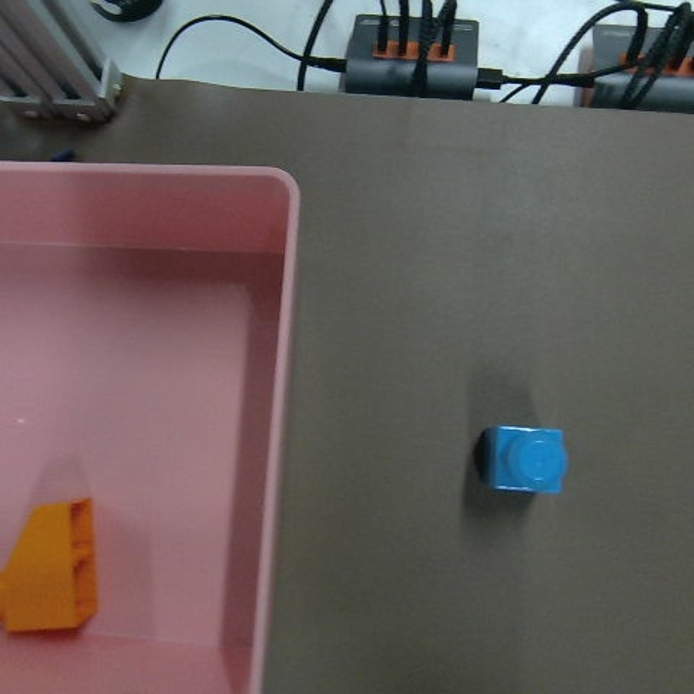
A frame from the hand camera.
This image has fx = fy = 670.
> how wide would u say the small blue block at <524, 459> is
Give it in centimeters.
2.9 cm
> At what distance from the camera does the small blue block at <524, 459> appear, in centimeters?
31.1 cm
